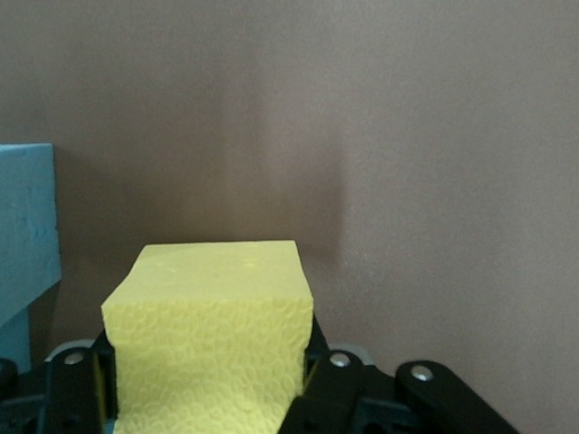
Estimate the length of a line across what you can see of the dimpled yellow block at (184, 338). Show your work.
Actual size ≈ 5.7 cm
Edge pixels: (110, 338), (308, 338)
Size in the image = 308 − 110 = 198 px
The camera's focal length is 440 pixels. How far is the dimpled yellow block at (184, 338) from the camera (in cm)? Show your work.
Distance from the camera = focal length × actual size / size in the image = 440 × 5.7 / 198 = 12.7 cm
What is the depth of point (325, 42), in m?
0.17
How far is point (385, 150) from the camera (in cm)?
17.6
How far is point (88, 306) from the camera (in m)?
0.19
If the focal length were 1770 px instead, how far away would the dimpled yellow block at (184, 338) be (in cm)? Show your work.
Distance from the camera = focal length × actual size / size in the image = 1770 × 5.7 / 198 = 51.0 cm
